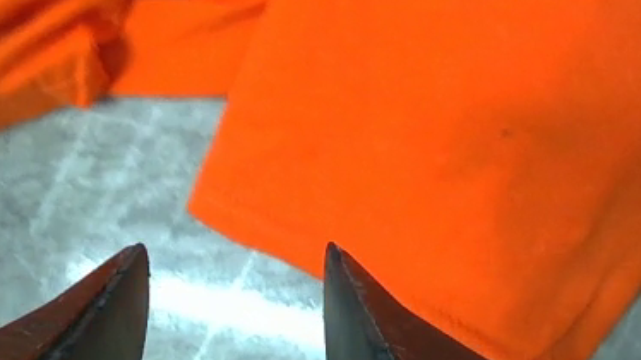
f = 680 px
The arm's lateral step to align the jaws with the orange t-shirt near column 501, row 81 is 9 cm to the right.
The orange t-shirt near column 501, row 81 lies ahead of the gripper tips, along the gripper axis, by 9 cm.
